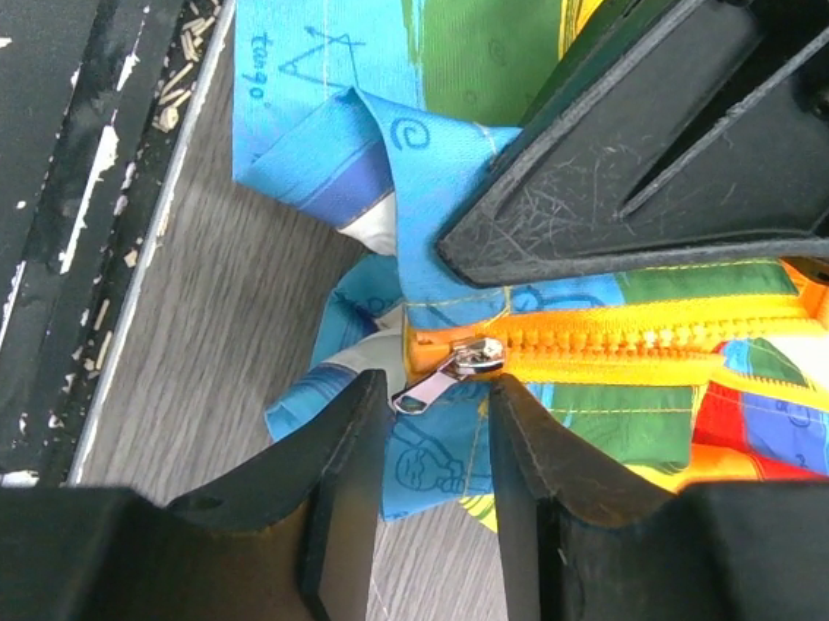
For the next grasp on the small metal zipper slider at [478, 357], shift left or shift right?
It's right for the small metal zipper slider at [478, 357].

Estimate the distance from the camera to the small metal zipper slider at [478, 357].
Close to 14.1 centimeters.

